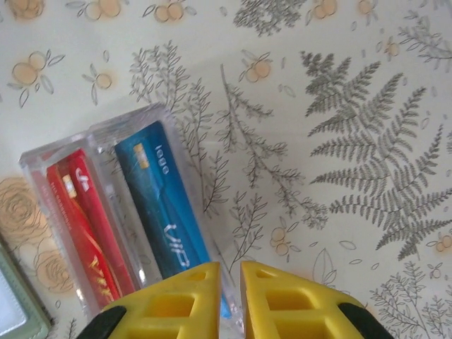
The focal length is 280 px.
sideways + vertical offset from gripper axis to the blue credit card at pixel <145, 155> Go 3.7cm left and 2.7cm up.
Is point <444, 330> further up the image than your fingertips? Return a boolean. False.
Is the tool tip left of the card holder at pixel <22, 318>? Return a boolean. False
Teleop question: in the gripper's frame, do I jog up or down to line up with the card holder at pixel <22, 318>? The gripper should go down.
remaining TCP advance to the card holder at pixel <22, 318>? 3.5cm in the pointing direction.
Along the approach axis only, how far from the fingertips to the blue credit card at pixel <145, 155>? About 4.2cm along the axis.
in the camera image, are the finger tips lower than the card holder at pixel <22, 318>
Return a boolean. False.
